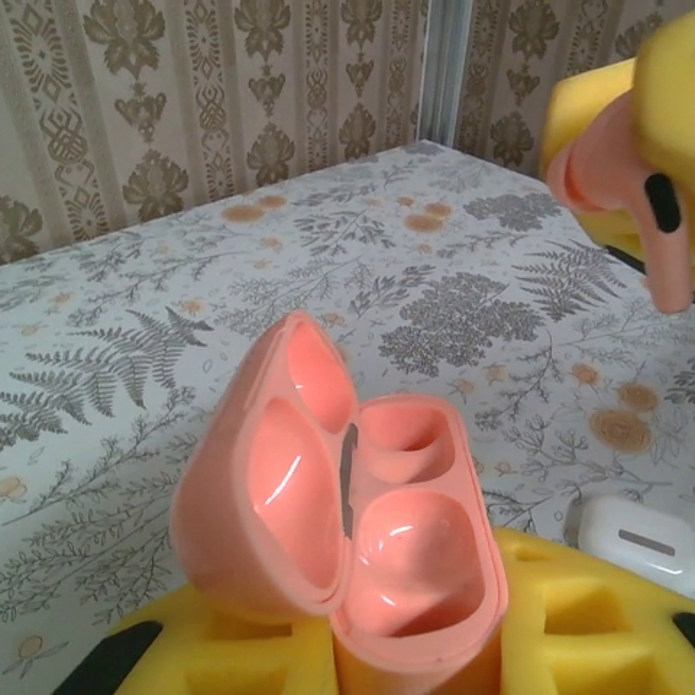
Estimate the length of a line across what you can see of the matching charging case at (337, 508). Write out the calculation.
Actual span ≈ 4.1 cm
Edge pixels: (209, 429), (504, 612)
Span in the image = sqrt((504 - 209)^2 + (612 - 429)^2) = 347 px
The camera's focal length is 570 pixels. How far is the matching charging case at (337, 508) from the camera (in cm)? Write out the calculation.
Depth = focal length * actual span / span in the image = 570 * 4.1 / 347 = 6.7 cm
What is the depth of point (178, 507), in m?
0.061
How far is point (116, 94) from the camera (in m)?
0.474
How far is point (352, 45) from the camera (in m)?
0.652
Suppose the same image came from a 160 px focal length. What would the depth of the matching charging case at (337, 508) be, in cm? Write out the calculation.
Depth = focal length * actual span / span in the image = 160 * 4.1 / 347 = 1.9 cm
